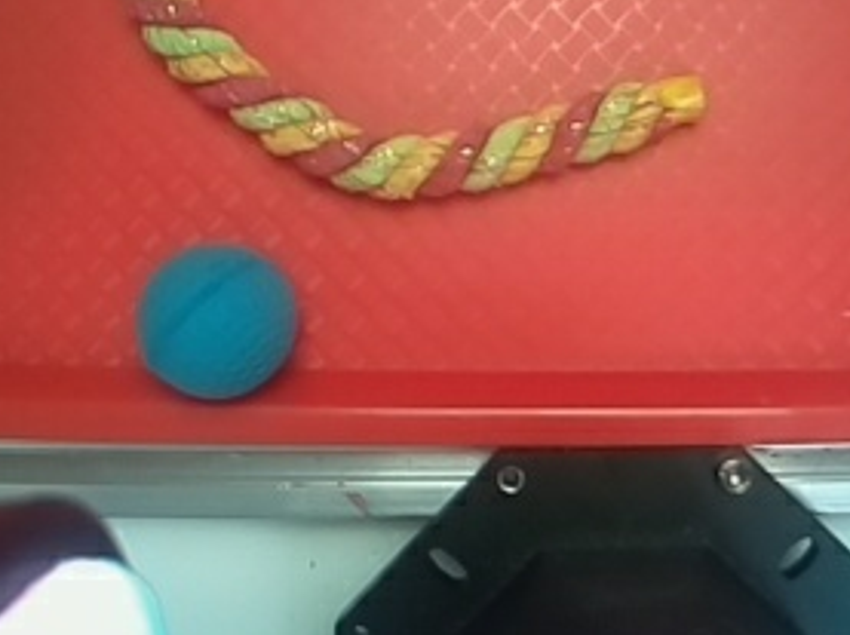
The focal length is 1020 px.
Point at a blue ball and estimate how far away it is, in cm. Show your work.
Pixel: (219, 323)
Opposite edges: (136, 323), (299, 323)
Size in pixels = 299 - 136 = 163 px
Real size ≈ 3.9 cm
Distance = focal length × real size / size in pixels = 1020 × 3.9 / 163 = 24.4 cm
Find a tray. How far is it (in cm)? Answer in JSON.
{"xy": [529, 388], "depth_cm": 27.4}
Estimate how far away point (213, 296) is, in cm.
24.5
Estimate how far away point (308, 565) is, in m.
0.280
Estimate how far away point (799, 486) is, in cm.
27.8
